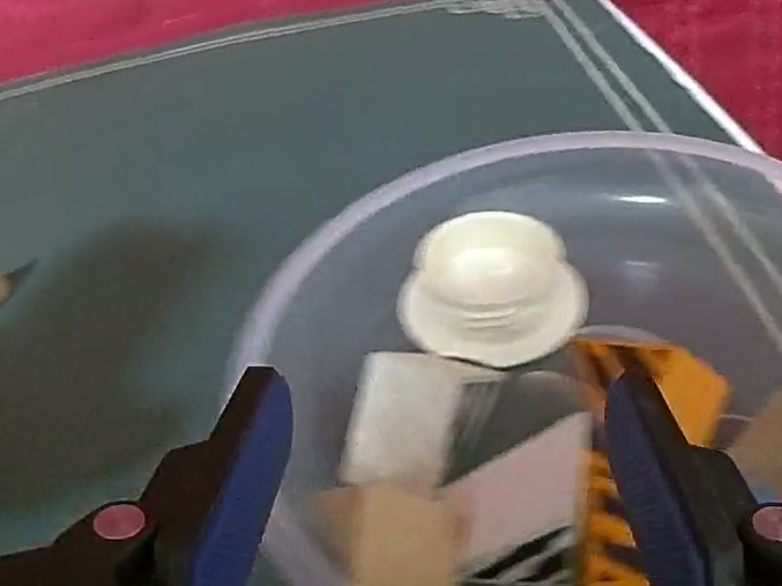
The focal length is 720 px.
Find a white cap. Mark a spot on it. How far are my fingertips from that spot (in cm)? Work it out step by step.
Where the fingertips would meet: pixel (449, 394), depth ≈ 12.9 cm
White cap: pixel (496, 293), depth ≈ 23.6 cm
Ahead = object depth - fingertip depth = 23.6 - 12.9 = 10.7 cm
Right of the fingertips ≈ 1.6 cm
Down from the fingertips ≈ -0.5 cm
Straight-line distance = √(ahead² + right² + down²) = √(10.7² + 1.6² + (-0.5)²) = 10.8 cm
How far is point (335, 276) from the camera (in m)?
0.25
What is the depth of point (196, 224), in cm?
34.0
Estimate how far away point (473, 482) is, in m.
0.18
